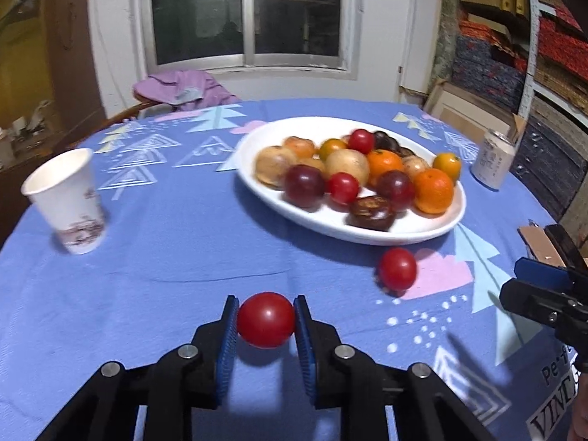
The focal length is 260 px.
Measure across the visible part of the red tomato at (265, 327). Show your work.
Actual span ≈ 2.7 cm
Opposite edges: (265, 291), (265, 349)
Span in the image = 349 − 291 = 58 px
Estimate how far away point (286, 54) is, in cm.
111.0
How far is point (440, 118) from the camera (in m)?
1.070
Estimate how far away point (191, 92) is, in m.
0.845
